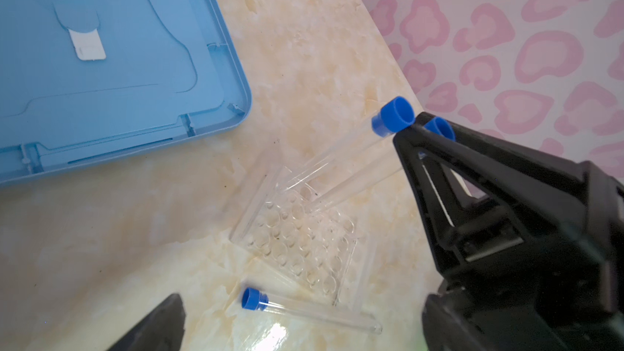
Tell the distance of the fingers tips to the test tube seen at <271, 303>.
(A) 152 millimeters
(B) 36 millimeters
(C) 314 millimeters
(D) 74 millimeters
A
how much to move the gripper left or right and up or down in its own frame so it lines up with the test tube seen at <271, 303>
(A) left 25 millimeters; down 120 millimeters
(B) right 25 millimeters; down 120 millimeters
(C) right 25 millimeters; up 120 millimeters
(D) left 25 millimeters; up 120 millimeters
A
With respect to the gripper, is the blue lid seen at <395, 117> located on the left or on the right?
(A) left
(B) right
B
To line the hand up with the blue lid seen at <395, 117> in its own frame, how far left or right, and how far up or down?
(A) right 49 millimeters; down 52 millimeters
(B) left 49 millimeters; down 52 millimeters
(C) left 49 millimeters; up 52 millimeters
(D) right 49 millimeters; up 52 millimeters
D
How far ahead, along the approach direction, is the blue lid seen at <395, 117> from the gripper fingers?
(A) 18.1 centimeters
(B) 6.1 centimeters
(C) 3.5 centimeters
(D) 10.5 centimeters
B
